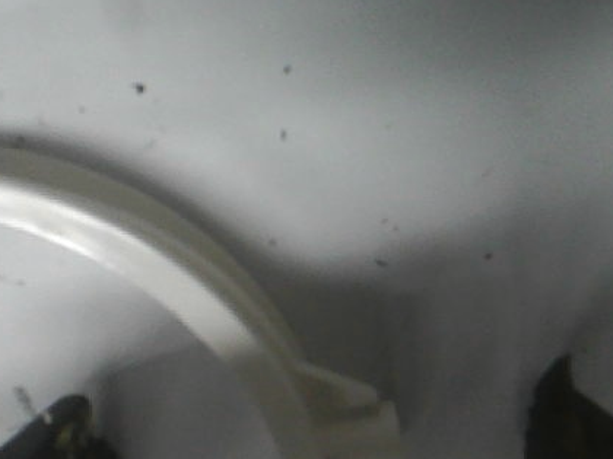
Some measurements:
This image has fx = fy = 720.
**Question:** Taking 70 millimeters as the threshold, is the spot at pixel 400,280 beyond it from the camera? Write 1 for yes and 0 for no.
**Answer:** 1

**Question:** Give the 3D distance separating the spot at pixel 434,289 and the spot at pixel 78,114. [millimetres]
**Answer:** 65

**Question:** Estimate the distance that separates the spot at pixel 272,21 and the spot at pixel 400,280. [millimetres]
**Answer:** 47

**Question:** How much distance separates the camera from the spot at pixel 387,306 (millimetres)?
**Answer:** 123

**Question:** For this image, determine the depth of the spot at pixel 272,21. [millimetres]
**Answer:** 113

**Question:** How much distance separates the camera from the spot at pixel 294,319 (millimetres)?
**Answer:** 124

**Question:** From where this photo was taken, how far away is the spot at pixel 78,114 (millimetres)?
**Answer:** 115

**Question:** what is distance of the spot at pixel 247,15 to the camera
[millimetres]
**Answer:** 113

